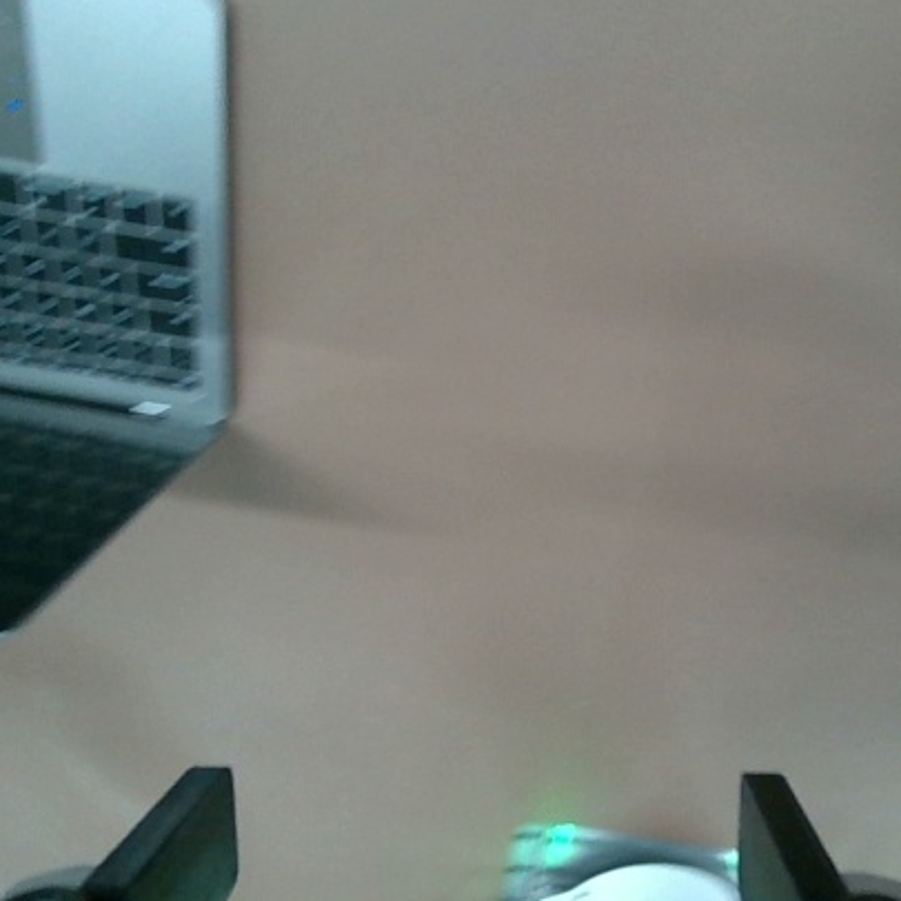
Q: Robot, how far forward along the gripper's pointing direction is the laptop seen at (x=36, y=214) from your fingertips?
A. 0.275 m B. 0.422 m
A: A
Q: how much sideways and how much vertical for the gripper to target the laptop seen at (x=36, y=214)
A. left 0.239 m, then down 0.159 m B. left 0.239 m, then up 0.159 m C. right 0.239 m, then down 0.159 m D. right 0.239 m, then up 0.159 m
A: B
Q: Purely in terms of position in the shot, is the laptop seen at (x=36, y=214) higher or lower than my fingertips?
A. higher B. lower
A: A
